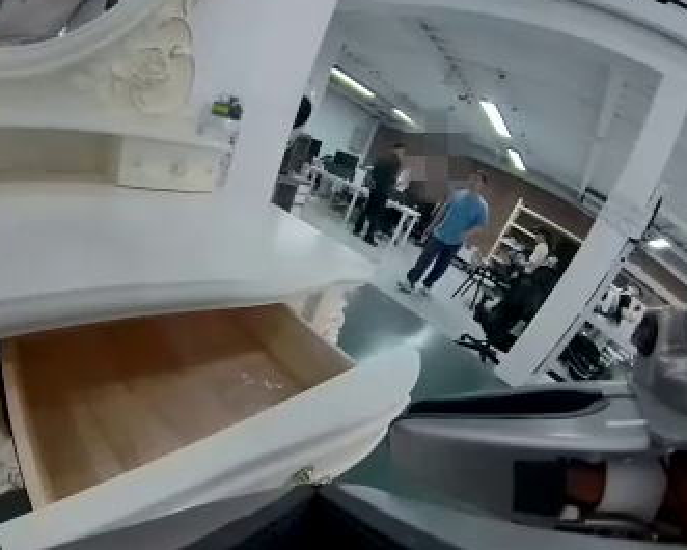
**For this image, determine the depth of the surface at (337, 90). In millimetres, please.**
About 5236 millimetres.

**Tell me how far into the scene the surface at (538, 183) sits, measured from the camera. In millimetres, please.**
Depth: 5300 millimetres.

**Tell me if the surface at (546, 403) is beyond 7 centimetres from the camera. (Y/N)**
Y

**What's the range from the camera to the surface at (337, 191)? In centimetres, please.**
About 592.2 centimetres.

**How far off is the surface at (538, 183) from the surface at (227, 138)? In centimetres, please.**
Estimated: 618.8 centimetres.

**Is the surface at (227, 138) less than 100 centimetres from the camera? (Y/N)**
Y

